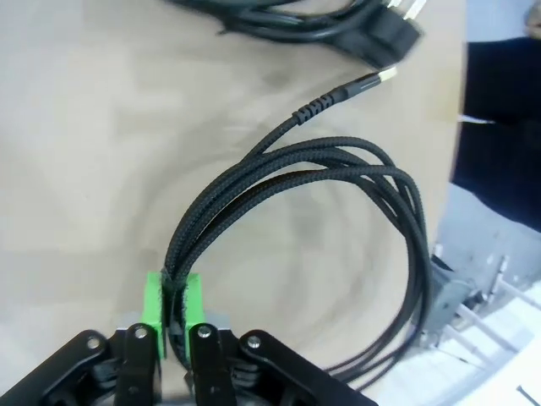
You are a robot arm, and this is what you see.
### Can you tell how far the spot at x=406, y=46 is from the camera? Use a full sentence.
The camera sees the spot at x=406, y=46 at a depth of 132mm.

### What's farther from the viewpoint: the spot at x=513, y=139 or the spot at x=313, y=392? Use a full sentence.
Measured from the camera, the farther of the spot at x=513, y=139 and the spot at x=313, y=392 is the spot at x=513, y=139.

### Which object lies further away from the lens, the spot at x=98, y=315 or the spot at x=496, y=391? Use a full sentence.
Measured from the camera, the farther of the spot at x=98, y=315 and the spot at x=496, y=391 is the spot at x=496, y=391.

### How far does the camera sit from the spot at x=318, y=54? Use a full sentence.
The distance between the lens and the spot at x=318, y=54 is 150mm.

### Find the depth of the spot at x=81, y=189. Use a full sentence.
From where the picture was taken, the spot at x=81, y=189 is about 135mm away.

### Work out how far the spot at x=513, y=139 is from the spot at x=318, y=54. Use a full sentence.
The spot at x=513, y=139 and the spot at x=318, y=54 are 459mm apart.

